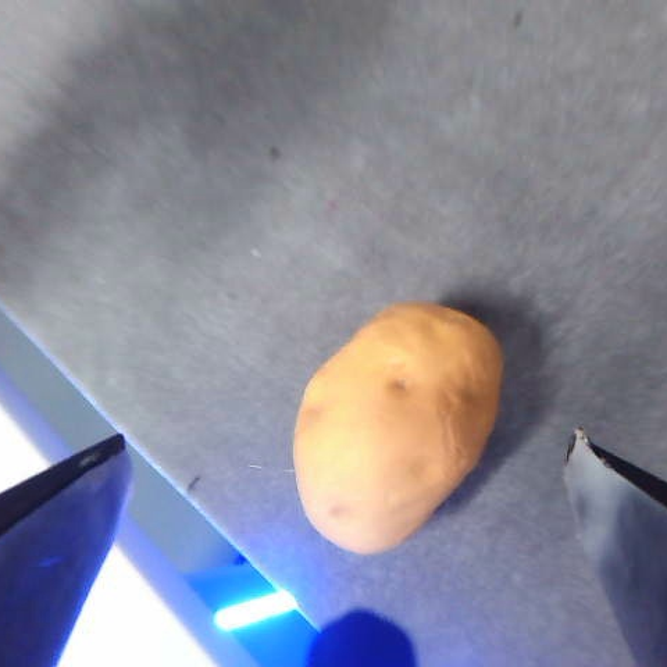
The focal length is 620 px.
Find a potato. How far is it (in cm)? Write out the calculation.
Pixel: (398, 424)
Edge pixels: (307, 515), (482, 323)
Span in the image = √((482 - 307)² + (515 - 323)²) = 260 px
Actual span ≈ 8.9 cm
Depth = focal length · actual span / span in the image = 620 · 8.9 / 260 = 21.2 cm
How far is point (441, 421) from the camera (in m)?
0.20
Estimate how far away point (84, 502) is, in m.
0.09
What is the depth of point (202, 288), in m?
0.30
